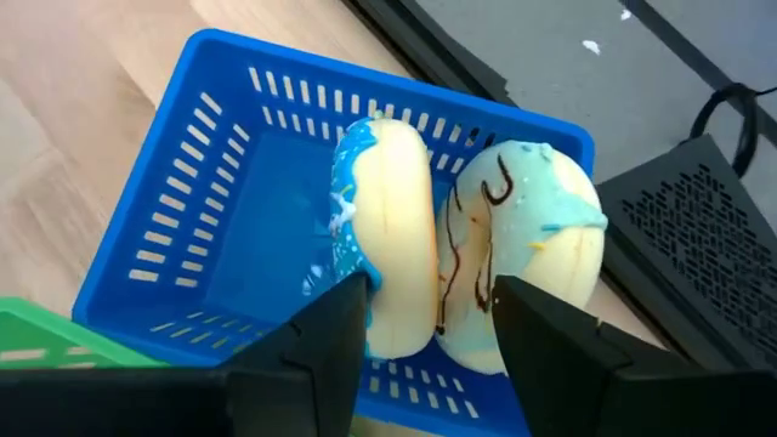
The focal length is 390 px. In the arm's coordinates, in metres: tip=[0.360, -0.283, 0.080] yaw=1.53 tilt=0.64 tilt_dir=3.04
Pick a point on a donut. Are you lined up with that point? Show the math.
Donut: at (381, 223)
Going straight down, the gripper lands at: (427, 287)
Gap right in the picture ≈ -0.014 m
Gap up in the picture ≈ 0.015 m
Picture right, in the arm's axes = (cos(yaw), sin(yaw)) = (cos(1.53), sin(1.53)) = (0.041, 0.999)
Picture up, in the arm's axes = (-sin(yaw), cos(yaw)) = (-0.999, 0.041)
Move = gap right · picture right + gap up · picture up = -0.014 · (0.041, 0.999) + 0.015 · (-0.999, 0.041) = (-0.016, -0.013) m
Goal = tip + move = (0.360, -0.283) + (-0.016, -0.013) = (0.344, -0.296) m
Distance to move = √((-0.016)² + (-0.013)²) = 0.021 m
Lined up (within 0.02 m)? 0.021 ≥ 0.02, so no
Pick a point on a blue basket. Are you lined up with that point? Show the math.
Blue basket: at (214, 244)
Going straight down, the gripper lands at: (427, 287)
Gap right in the picture ≈ -0.086 m
Gap up in the picture ≈ 0.026 m
Picture right, in the arm's axes = (cos(yaw), sin(yaw)) = (cos(1.53), sin(1.53)) = (0.041, 0.999)
Picture up, in the arm's axes = (-sin(yaw), cos(yaw)) = (-0.999, 0.041)
Move = gap right · picture right + gap up · picture up = -0.086 · (0.041, 0.999) + 0.026 · (-0.999, 0.041) = (-0.029, -0.085) m
Goal = tip + move = (0.360, -0.283) + (-0.029, -0.085) = (0.331, -0.368) m
Distance to move = √((-0.029)² + (-0.085)²) = 0.090 m
Lined up (within 0.02 m)? 0.090 ≥ 0.02, so no
